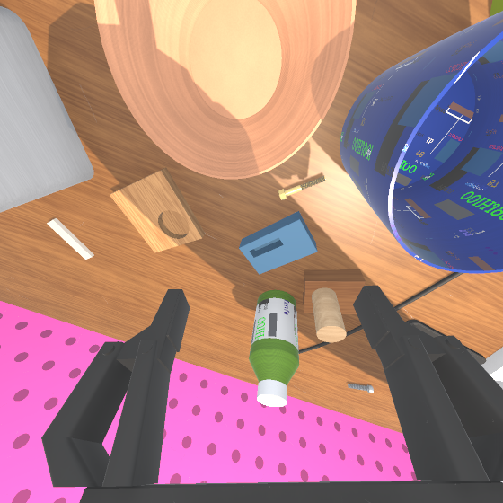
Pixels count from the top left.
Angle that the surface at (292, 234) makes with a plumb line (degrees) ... 90
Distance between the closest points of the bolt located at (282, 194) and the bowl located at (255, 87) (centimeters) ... 5.2
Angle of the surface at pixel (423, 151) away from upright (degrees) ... 90
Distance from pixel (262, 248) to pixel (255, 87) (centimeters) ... 14.7
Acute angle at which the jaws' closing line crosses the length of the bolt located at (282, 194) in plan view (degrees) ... 24
